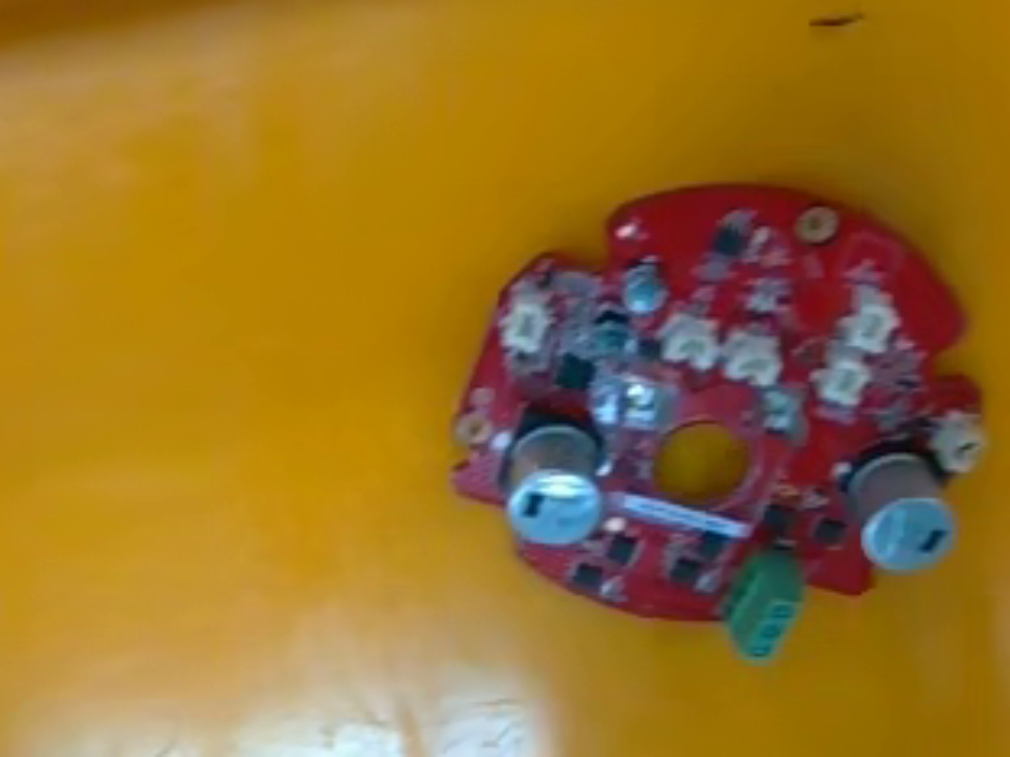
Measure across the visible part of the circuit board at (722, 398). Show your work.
Actual size ≈ 8.4 cm
Opposite edges: (464, 444), (933, 362)
Size in the image = √((933 - 464)² + (444 - 362)²) = 476 px
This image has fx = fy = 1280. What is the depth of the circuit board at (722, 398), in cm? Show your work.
Distance = focal length · actual size / size in the image = 1280 · 8.4 / 476 = 22.6 cm
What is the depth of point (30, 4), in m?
0.197
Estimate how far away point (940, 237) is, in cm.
22.7
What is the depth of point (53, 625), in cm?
24.7
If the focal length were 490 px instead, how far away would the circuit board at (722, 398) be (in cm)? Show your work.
Distance = focal length · actual size / size in the image = 490 · 8.4 / 476 = 8.6 cm
